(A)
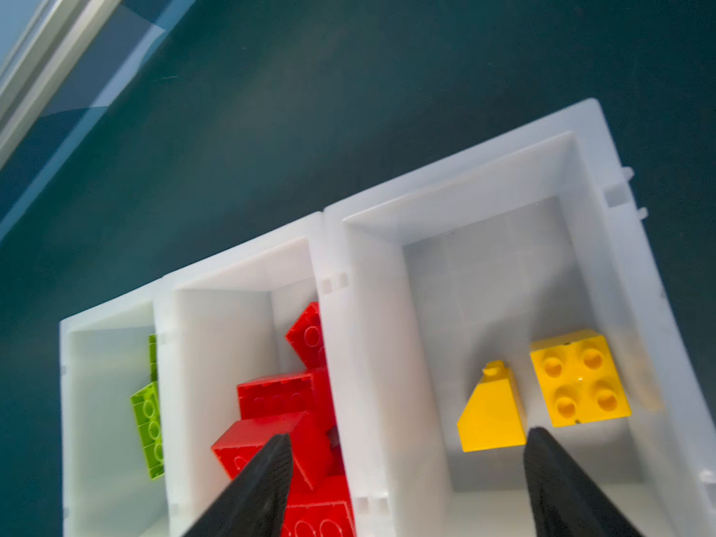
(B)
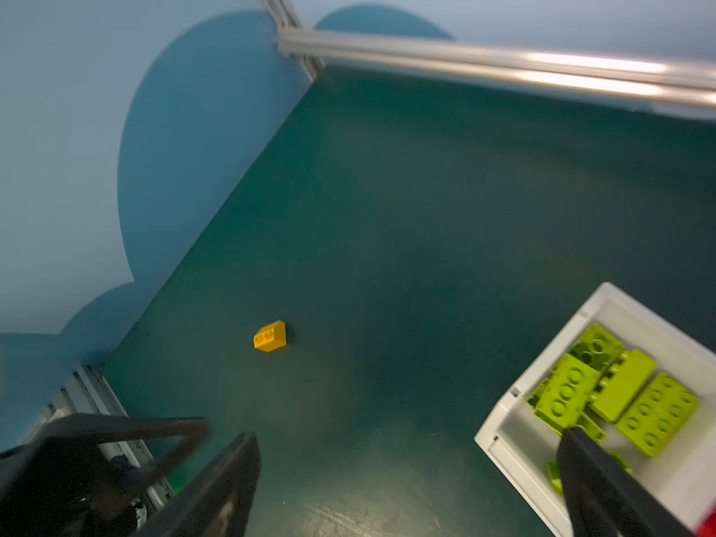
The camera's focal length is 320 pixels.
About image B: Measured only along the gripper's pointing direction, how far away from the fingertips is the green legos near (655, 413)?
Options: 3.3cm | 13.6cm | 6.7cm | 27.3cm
13.6cm

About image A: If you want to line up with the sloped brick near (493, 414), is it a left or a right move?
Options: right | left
right

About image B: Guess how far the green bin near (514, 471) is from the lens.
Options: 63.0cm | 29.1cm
29.1cm

